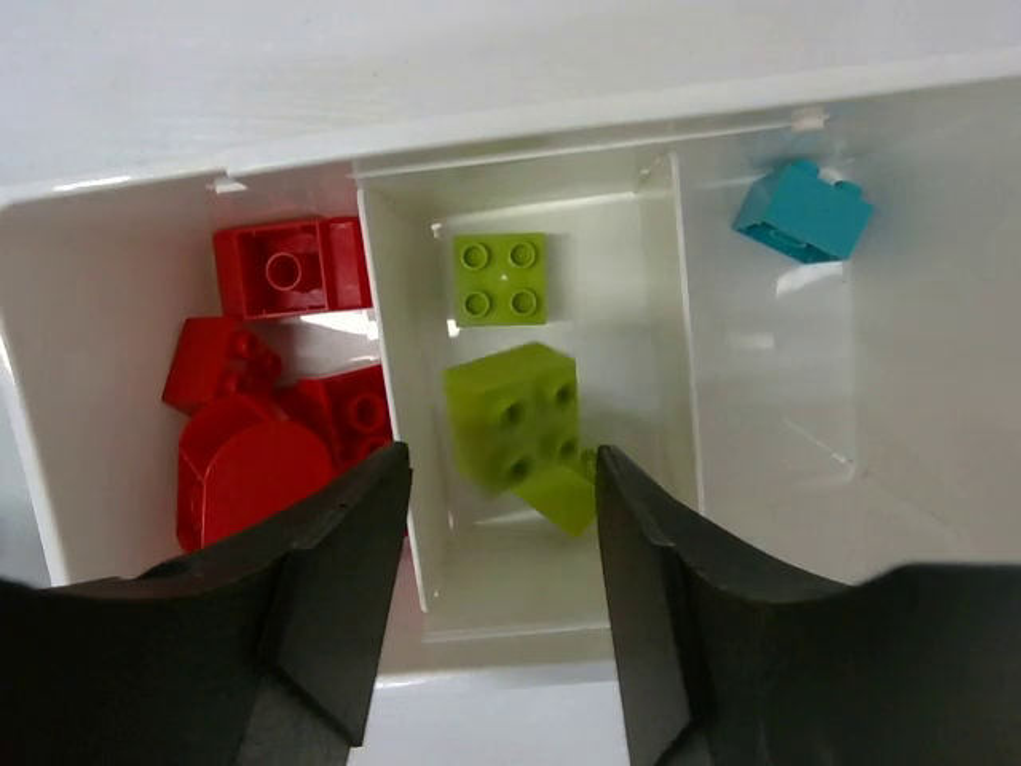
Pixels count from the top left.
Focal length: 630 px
Which way, right or left in the camera view, would the red bricks at column 267, row 382 need to slide to close the horizontal gap with the lime bricks at column 511, row 415?
right
Looking at the front of a transparency of this image, is the lime bricks at column 511, row 415 on the right or left of the red bricks at column 267, row 382?
right
If detections are sorted by top-left-origin y in ascending order, which comes first, the single cyan brick at column 803, row 211 or the red bricks at column 267, row 382?
the single cyan brick
